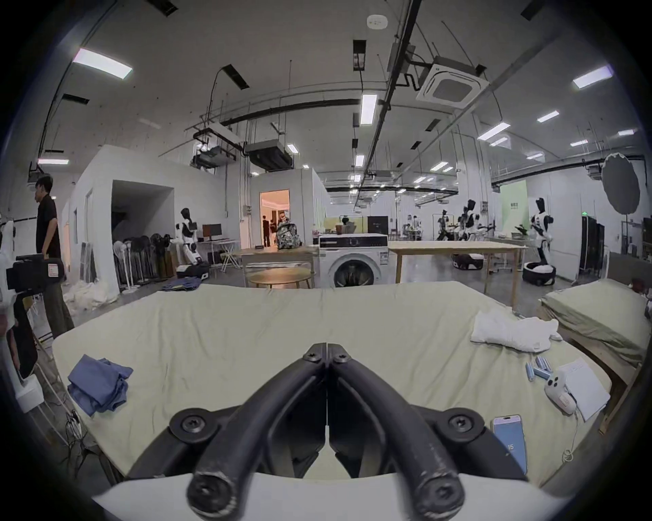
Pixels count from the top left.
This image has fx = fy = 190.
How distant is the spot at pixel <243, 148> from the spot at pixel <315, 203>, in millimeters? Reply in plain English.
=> Straight-line distance, the spot at pixel <315, 203> to the spot at pixel <243, 148>: 3242 millimeters.
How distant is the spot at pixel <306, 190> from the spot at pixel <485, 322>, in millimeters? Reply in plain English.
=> Straight-line distance, the spot at pixel <485, 322> to the spot at pixel <306, 190>: 6738 millimeters.
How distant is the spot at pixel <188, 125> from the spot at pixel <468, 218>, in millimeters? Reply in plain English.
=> Straight-line distance, the spot at pixel <468, 218> to the spot at pixel <188, 125>: 9160 millimeters.
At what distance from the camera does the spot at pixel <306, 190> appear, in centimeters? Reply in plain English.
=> Looking through the camera, the spot at pixel <306, 190> is about 652.9 centimeters away.
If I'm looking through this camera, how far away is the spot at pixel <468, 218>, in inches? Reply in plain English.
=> The spot at pixel <468, 218> lies at roughly 138.0 inches from the camera.
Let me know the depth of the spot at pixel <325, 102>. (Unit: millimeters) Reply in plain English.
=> From the lens, the spot at pixel <325, 102> is about 3366 millimeters away.
